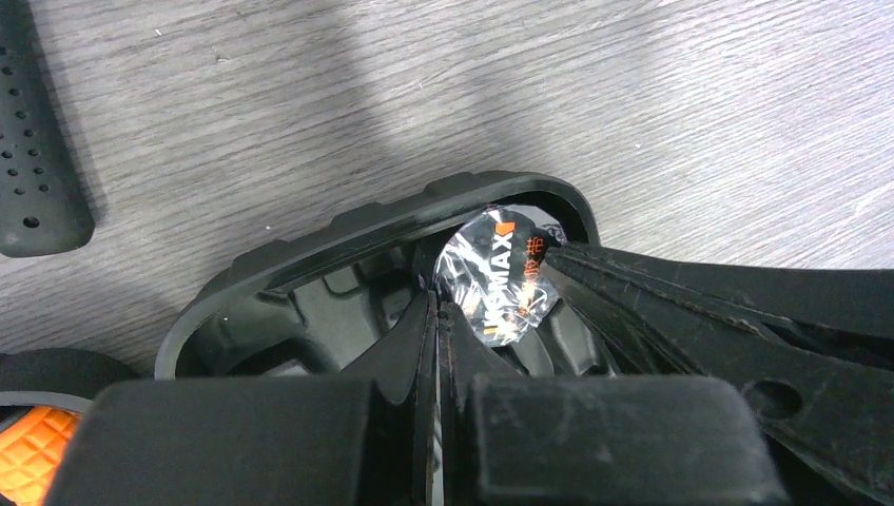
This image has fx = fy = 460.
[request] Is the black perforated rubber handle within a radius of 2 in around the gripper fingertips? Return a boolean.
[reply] false
